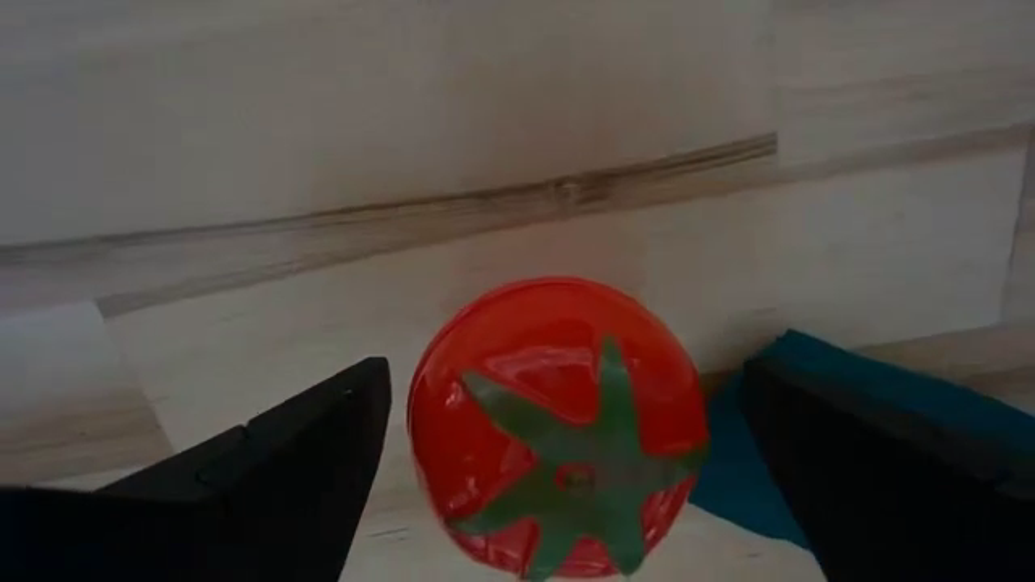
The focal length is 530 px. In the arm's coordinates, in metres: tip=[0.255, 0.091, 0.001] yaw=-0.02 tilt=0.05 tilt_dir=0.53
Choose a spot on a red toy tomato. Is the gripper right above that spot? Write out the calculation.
Red toy tomato: at (558, 427)
Spot straight below the gripper: (569, 387)
Error right in the picture ≈ -0.005 m
Error up in the picture ≈ 0.009 m, after correcting for the viewing angle (in raw pixels, the point is below the landing spot)
Picture right, in the arm's axes = (cos(yaw), sin(yaw)) = (cos(-0.02), sin(-0.02)) = (1.000, -0.020)
Picture up, in the arm's axes = (-sin(yaw), cos(yaw)) = (0.020, 1.000)
Move = error right × picture right + error up × picture up = -0.005 × (1.000, -0.020) + 0.009 × (0.020, 1.000) = (-0.005, 0.009) m
New position = tip + move = (0.255, 0.091) + (-0.005, 0.009) = (0.250, 0.100) m
Length of the move = √((-0.005)² + 0.009²) = 0.010 m
Lined up (within 0.02 m)? 0.010 < 0.02, so yes
